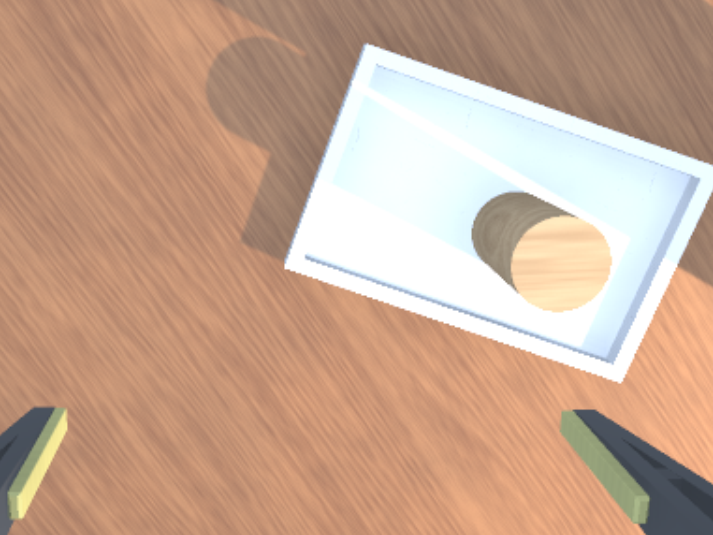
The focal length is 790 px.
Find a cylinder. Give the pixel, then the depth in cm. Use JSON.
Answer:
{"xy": [541, 251], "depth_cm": 36.9}

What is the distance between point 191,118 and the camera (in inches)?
16.04

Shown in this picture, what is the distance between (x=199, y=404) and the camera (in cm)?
44.8

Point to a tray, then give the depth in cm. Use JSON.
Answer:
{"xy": [472, 152], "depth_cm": 42.6}

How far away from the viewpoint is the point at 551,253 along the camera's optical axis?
370 mm

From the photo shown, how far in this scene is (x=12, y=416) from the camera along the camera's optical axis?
1.436ft

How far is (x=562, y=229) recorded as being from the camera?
1.206ft

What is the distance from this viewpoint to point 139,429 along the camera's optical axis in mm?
448

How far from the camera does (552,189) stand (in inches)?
17.15

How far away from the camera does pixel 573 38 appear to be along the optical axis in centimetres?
42.0

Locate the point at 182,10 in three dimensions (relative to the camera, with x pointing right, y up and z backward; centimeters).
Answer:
(-8.9, 13.3, -39.3)
